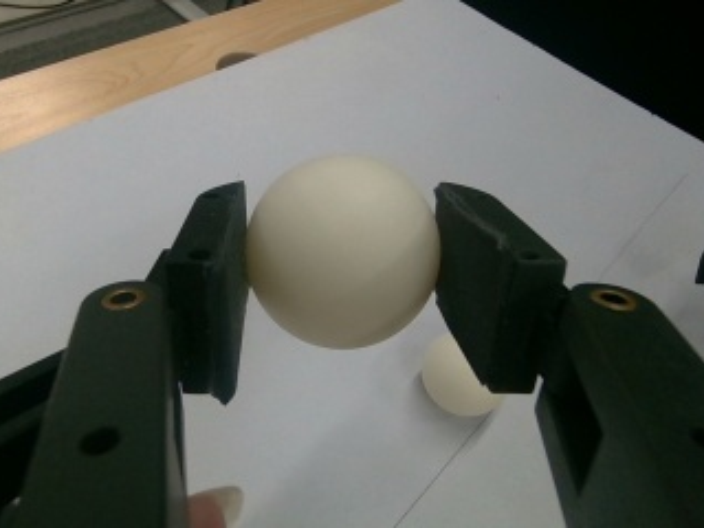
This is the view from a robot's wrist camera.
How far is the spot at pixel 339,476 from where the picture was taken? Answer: About 0.210 m.
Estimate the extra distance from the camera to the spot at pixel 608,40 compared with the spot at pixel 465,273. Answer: Something like 0.887 m.
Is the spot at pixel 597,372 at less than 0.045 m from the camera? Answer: No.
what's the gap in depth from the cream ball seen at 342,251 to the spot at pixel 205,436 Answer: 0.105 m behind.
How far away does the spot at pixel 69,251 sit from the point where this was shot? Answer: Close to 0.244 m.
